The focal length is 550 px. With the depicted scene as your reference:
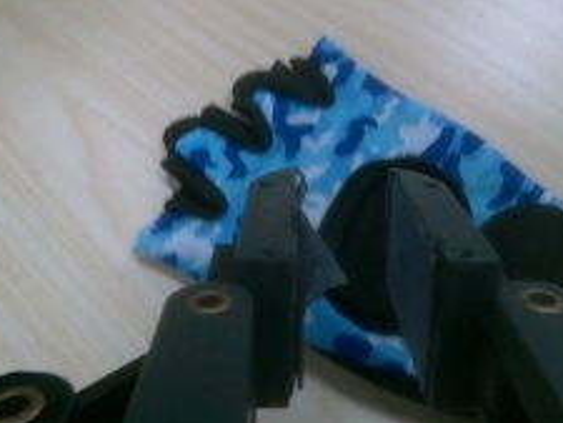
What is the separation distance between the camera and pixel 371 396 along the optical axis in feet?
0.46

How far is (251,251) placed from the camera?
76 millimetres

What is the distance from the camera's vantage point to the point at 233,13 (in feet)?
0.64

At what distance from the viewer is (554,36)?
0.20m

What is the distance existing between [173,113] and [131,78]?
2.0 cm

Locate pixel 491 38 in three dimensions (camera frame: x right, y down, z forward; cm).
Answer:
(7.9, -6.5, 19.8)

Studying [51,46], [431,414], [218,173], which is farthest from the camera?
[51,46]

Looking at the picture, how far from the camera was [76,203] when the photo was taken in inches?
6.27

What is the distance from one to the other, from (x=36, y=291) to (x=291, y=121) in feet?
0.29

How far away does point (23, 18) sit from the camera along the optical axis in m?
0.19

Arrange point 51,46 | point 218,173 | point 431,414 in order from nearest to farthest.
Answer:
point 431,414
point 218,173
point 51,46

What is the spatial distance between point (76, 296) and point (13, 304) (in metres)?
0.02

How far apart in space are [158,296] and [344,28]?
116 mm

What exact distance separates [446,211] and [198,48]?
0.421 ft

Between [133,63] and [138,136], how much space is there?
0.03 m

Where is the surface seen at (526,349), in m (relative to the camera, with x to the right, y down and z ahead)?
(0.028, 0.015, 0.062)

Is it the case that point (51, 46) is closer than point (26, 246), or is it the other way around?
point (26, 246)

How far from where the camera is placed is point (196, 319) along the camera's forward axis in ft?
0.22

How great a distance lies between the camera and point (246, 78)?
178mm

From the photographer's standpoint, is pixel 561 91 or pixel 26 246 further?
pixel 561 91

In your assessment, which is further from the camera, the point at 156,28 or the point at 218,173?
the point at 156,28

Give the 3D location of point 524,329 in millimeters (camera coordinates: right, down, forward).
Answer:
(29, 14, 65)

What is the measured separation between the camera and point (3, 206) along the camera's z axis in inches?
6.19
